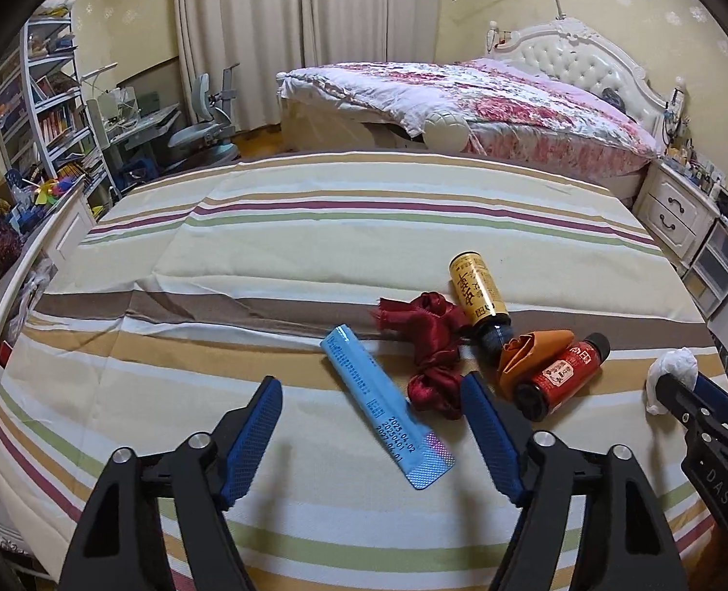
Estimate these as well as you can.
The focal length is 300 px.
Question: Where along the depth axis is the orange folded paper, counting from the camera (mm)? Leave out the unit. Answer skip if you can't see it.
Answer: 116

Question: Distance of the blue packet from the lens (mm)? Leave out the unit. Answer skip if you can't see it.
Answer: 134

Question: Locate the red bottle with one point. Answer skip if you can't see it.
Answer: x=563, y=376

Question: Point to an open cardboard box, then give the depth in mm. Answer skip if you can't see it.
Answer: skip

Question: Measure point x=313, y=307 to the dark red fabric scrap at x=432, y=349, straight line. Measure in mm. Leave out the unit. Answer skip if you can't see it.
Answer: 81

